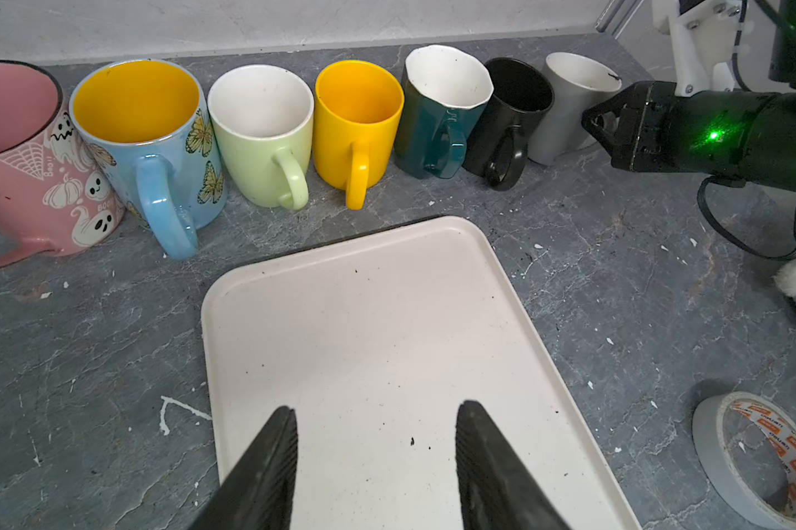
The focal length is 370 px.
lateral correction for the grey mug (centimeters; use signs: + is left) = -20.3
the grey mug camera depth (centimeters) = 38.8
gripper-frame vertical shift to the grey mug (centimeters; positive means up) = 1.3
